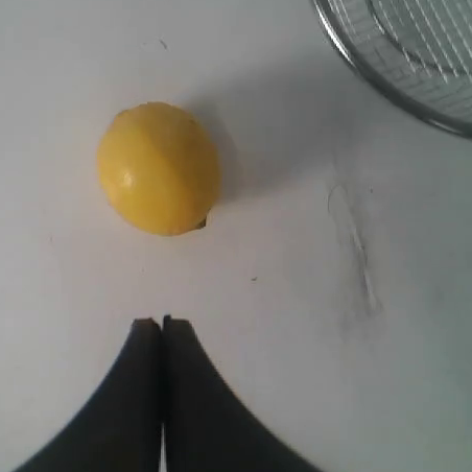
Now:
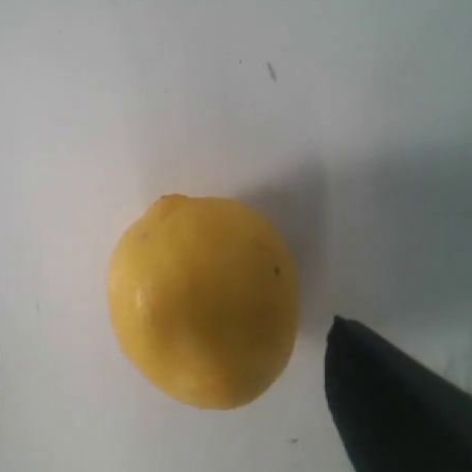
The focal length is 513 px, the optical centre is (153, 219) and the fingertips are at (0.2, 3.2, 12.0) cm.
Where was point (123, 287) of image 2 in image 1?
[110, 157]
